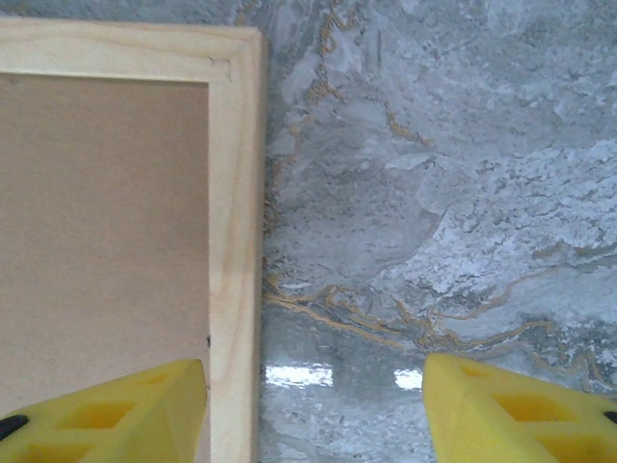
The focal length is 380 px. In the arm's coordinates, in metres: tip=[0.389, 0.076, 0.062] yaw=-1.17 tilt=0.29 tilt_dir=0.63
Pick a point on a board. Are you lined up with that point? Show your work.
Board: at (133, 122)
Where the gripper would land: (321, 308)
Offset right in the picture ≈ -0.063 m
Offset up in the picture ≈ 0.068 m
Picture right, in the arm's axes = (cos(yaw), sin(yaw)) = (cos(-1.17), sin(-1.17)) = (0.390, -0.921)
Picture up, in the arm's axes = (-sin(yaw), cos(yaw)) = (0.921, 0.390)
Move = offset right · picture right + offset up · picture up = -0.063 · (0.390, -0.921) + 0.068 · (0.921, 0.390) = (0.038, 0.085) m
New position = tip + move = (0.389, 0.076) + (0.038, 0.085) = (0.427, 0.161) m
Distance to move = √(0.038² + 0.085²) = 0.093 m
Lined up (within 0.02 m)? 0.093 ≥ 0.02, so no
